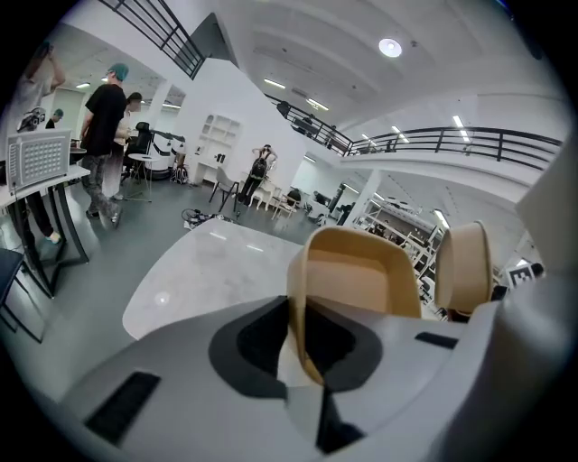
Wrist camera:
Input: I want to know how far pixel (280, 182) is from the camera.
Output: It's about 3.51 meters away.
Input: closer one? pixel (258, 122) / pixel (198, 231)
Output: Pixel (198, 231).
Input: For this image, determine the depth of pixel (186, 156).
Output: 2.52 meters.
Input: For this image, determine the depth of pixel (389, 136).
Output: It's 2.92 meters away.
